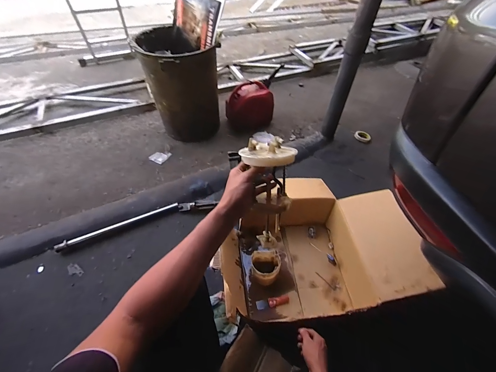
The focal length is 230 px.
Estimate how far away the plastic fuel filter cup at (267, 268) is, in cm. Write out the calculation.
Endpoints: (266, 250), (266, 285)
Physical size ≈ 13.8 cm
Size in pixels = 285 - 250 = 35 px
Depth = focal length · physical size / size in pixels = 230 · 13.8 / 35 = 90.7 cm
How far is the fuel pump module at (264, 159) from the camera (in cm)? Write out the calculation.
Endpoints: (250, 137), (275, 245)
Physical size ≈ 25.7 cm
Size in pixels = √((275 - 250)² + (245 - 137)²) = 111 px
Depth = focal length · physical size / size in pixels = 230 · 25.7 / 111 = 53.3 cm
